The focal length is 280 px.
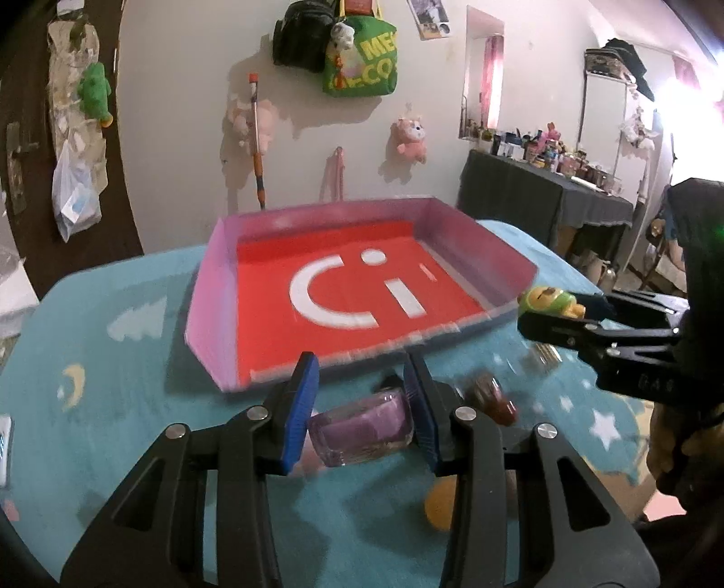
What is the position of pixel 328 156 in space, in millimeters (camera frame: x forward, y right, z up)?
(1208, -145, 622)

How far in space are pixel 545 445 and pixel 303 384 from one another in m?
0.077

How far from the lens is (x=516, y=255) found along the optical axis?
269 millimetres

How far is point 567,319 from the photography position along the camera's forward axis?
0.132m

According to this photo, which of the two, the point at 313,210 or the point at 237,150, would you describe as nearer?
the point at 313,210

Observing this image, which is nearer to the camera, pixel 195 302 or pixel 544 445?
pixel 544 445

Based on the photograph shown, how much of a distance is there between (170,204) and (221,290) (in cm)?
117.9

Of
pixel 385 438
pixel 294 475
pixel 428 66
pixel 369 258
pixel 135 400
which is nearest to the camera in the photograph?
pixel 385 438

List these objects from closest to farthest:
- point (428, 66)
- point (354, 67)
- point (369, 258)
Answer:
point (369, 258) < point (354, 67) < point (428, 66)

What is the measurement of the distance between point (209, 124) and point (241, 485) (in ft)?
4.365

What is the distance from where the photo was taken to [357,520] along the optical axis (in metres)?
0.127

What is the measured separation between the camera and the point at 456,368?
229mm

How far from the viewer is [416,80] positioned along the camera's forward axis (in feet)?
3.552

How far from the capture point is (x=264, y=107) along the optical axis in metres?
0.941

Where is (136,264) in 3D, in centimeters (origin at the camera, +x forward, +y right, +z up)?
(35.3, -37.0, 4.1)

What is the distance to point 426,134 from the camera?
127.5cm

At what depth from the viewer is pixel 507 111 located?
1.288 metres

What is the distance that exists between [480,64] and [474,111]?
1.023ft

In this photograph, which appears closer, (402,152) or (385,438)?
(385,438)

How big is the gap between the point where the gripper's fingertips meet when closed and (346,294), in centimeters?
18.2

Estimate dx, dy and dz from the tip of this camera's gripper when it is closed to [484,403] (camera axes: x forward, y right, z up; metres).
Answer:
(0.049, 0.092, -0.050)

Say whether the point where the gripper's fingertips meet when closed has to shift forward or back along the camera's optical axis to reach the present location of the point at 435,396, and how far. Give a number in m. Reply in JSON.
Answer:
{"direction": "back", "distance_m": 0.049}

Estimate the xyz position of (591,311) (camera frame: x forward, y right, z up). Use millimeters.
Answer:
(148, 165, -16)

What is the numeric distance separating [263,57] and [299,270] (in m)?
1.135

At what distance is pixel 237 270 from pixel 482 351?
0.300 m

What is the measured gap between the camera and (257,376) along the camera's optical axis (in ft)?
0.561

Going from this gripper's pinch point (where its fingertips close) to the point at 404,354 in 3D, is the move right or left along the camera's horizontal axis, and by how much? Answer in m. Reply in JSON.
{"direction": "right", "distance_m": 0.036}
